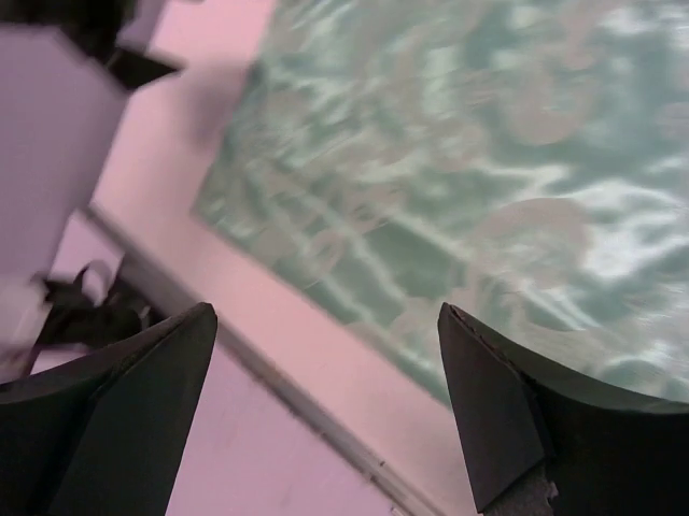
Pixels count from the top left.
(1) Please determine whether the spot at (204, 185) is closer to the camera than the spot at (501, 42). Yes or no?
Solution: no
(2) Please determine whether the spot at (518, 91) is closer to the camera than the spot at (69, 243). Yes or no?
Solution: yes
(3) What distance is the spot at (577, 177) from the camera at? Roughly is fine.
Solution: 326 mm
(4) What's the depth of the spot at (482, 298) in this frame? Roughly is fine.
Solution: 355 mm
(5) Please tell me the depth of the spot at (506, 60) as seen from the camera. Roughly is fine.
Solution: 365 mm
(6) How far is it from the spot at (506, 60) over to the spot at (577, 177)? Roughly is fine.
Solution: 124 mm
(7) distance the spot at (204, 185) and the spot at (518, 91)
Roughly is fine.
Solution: 397 mm
